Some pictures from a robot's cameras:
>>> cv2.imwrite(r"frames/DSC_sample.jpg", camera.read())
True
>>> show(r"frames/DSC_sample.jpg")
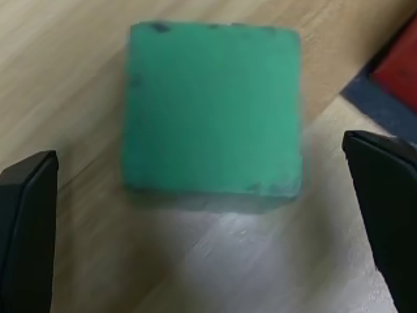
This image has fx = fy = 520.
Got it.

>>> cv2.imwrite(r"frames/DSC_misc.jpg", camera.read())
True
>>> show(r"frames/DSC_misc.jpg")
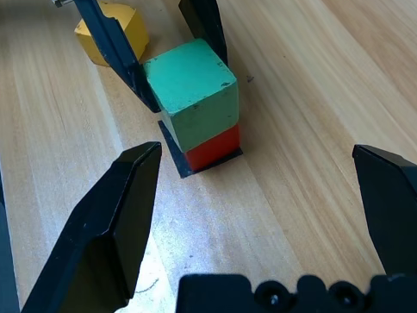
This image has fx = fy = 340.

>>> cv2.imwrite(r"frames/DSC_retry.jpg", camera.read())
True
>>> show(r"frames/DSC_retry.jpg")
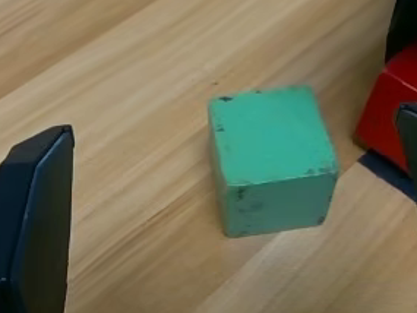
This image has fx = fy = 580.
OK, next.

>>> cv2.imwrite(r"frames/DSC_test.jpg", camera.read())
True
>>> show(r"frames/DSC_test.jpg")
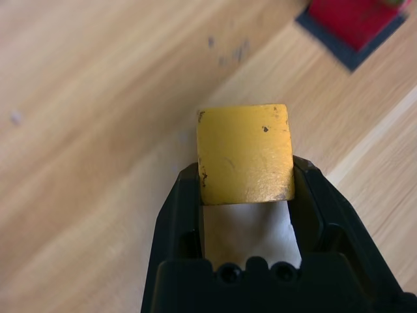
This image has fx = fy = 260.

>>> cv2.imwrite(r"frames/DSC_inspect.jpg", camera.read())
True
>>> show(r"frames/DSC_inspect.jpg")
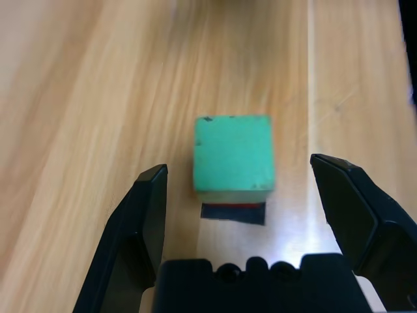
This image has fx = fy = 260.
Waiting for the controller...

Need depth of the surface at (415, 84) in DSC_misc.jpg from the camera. Around 264 mm.
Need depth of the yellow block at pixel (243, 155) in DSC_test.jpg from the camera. Estimated at 109 mm.
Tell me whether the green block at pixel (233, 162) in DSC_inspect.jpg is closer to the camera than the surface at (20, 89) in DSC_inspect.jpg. yes
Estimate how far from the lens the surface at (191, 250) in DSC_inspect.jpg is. 191 mm.
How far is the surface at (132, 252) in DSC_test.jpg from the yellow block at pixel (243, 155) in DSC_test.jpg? That's roughly 86 mm.
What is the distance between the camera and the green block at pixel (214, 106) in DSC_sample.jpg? Somewhere near 118 mm.
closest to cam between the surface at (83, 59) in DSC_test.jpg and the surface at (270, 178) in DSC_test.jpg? The surface at (270, 178) in DSC_test.jpg sits closer.
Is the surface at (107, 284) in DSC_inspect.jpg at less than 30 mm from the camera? no
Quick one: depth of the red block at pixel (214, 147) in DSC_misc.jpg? Roughly 238 mm from the viewpoint.
